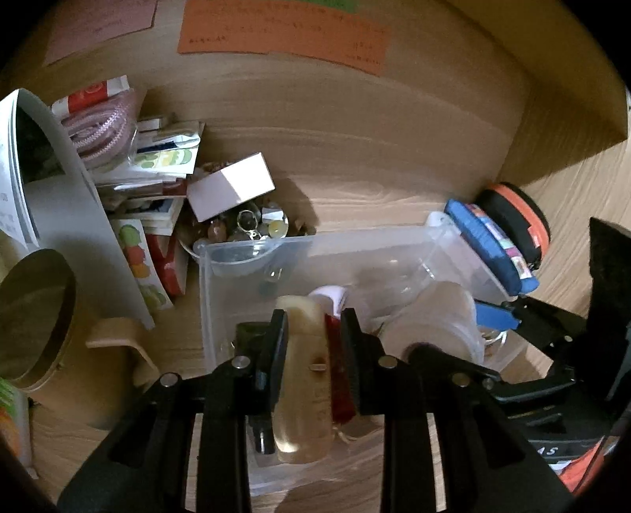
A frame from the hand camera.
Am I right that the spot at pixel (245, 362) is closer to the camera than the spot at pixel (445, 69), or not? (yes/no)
yes

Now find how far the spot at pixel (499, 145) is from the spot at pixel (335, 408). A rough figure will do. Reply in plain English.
The actual distance between the spot at pixel (335, 408) and the spot at pixel (499, 145) is close to 461 mm.

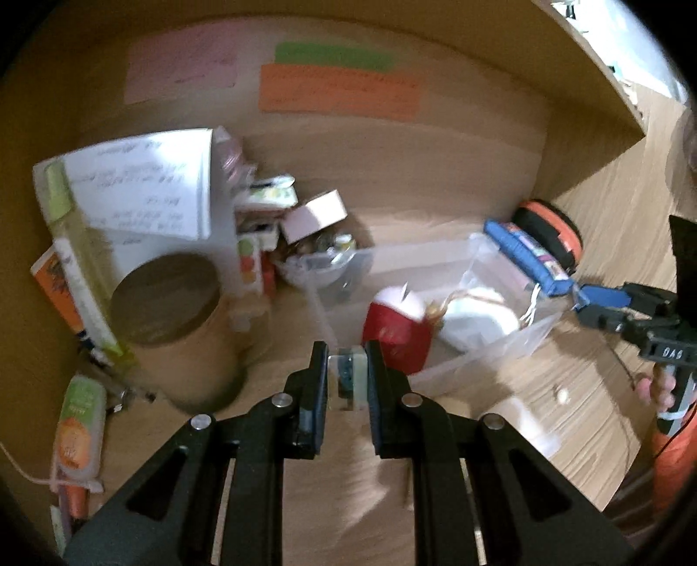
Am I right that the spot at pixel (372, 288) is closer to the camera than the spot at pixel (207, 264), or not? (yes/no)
no

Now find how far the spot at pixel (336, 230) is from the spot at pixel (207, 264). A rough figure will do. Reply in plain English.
The actual distance between the spot at pixel (207, 264) and the spot at pixel (336, 230) is close to 197 mm.

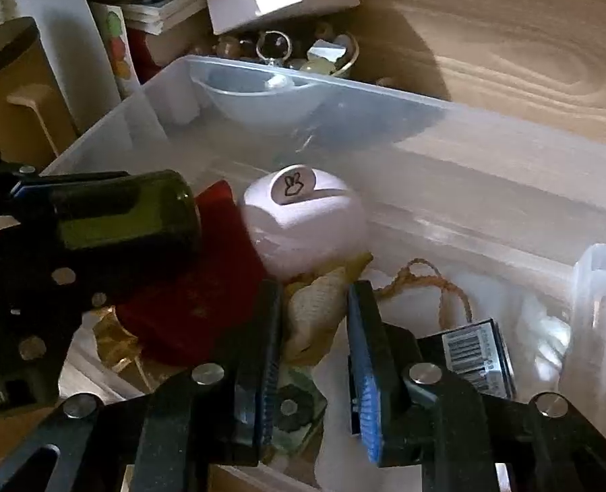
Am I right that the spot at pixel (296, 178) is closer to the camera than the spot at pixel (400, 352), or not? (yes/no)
no

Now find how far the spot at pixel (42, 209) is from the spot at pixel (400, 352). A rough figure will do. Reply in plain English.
The actual distance between the spot at pixel (400, 352) and the spot at pixel (42, 209) is close to 122 mm.

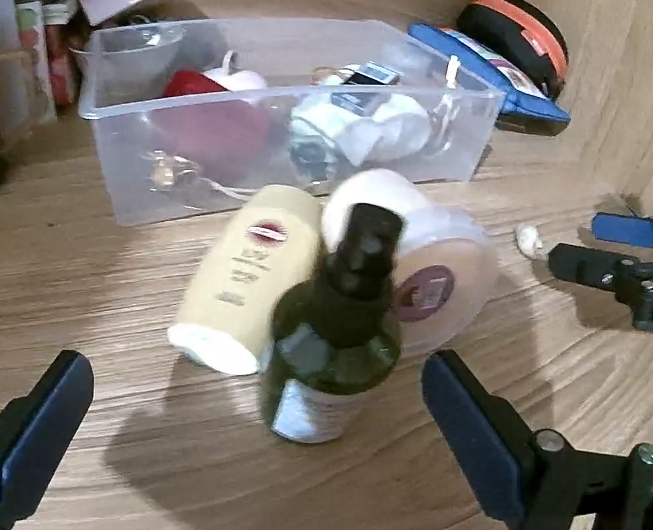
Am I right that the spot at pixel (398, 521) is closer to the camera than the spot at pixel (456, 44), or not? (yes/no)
yes

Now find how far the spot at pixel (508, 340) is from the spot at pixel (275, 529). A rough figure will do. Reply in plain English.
The actual distance between the spot at pixel (275, 529) and the spot at pixel (508, 340) is close to 144 mm.

